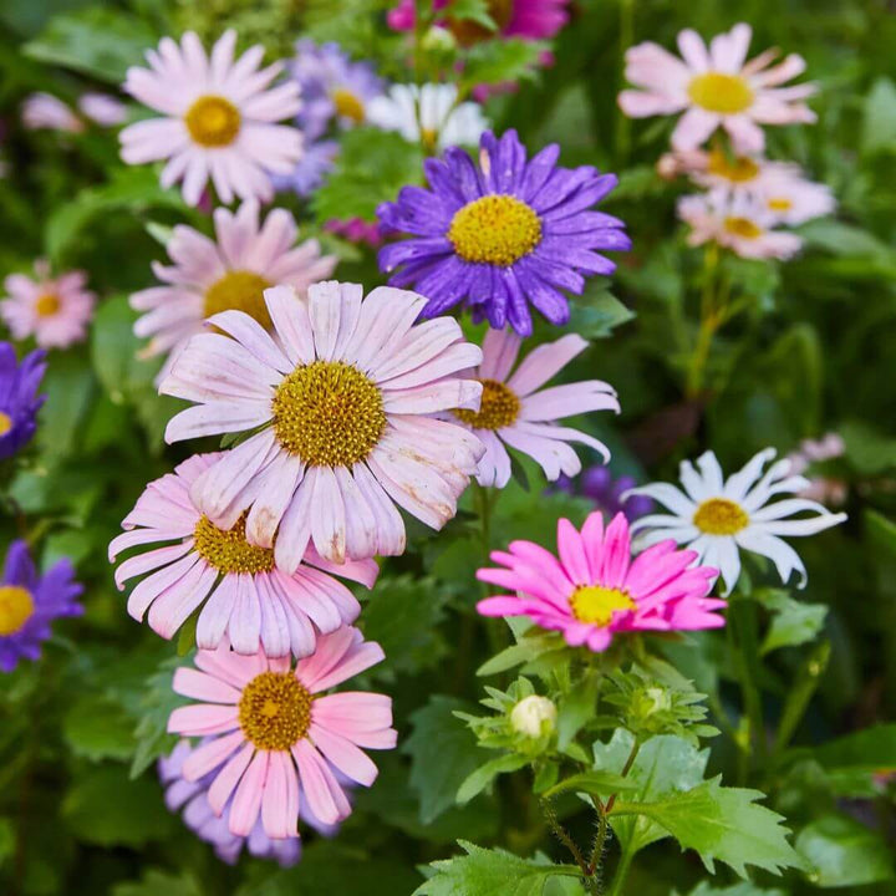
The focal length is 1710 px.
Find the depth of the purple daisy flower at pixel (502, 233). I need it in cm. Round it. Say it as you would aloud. Thirty-seven centimetres.
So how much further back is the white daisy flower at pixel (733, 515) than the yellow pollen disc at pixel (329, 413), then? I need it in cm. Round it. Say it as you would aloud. Five centimetres.
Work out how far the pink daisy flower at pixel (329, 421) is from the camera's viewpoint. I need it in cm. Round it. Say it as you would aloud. Thirty-four centimetres.
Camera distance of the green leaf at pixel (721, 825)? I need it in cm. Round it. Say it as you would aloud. Thirty-three centimetres.
